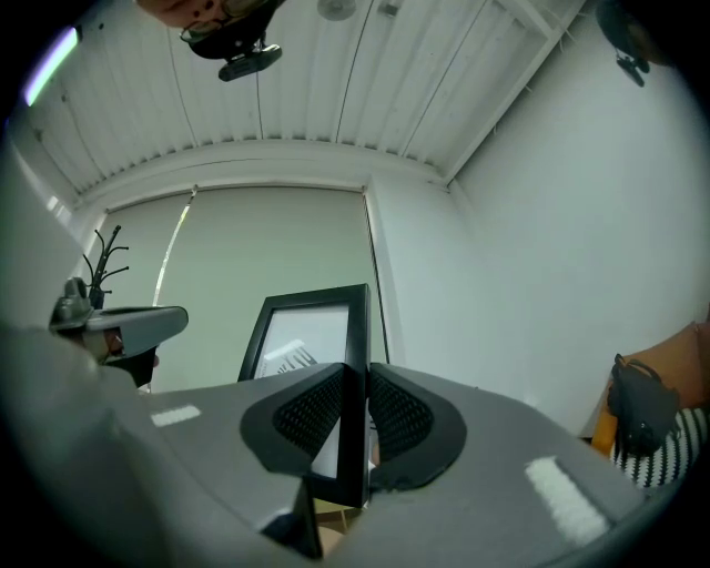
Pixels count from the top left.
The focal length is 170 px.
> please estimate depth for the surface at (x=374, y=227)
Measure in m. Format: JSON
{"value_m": 1.32}
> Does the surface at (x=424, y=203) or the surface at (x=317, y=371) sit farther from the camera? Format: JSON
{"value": "surface at (x=424, y=203)"}
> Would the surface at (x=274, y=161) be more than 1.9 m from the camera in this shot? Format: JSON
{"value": false}
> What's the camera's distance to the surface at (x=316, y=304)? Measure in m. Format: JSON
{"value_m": 0.14}
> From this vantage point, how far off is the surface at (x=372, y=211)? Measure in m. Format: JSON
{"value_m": 1.37}
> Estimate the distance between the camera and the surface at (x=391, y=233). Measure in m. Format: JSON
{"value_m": 1.17}
